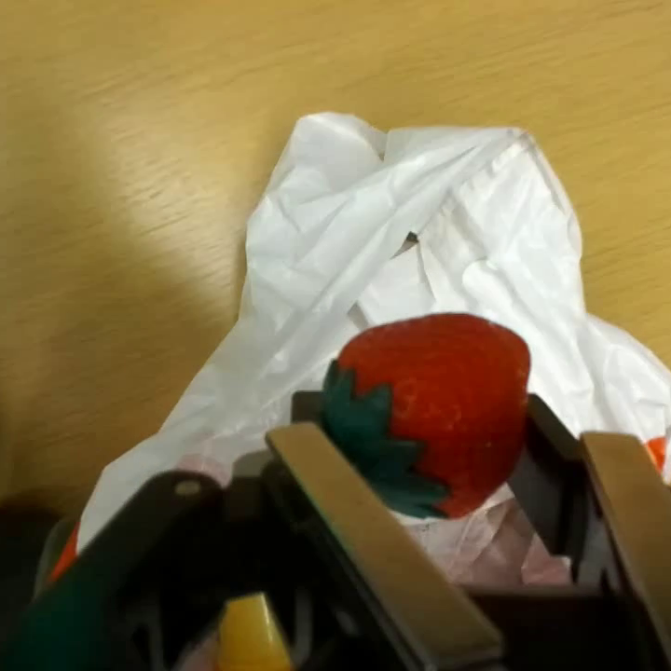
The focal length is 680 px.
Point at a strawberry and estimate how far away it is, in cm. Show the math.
Position in the image: (424, 385)
Opposite edges: (323, 407), (524, 420)
Span in the image = sqrt((524 - 323)^2 + (420 - 407)^2) = 201 px
True span ≈ 4.5 cm
Distance = focal length * true span / span in the image = 680 * 4.5 / 201 = 15.2 cm
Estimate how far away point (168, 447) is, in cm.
27.1
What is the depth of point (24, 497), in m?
0.32
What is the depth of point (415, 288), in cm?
29.6
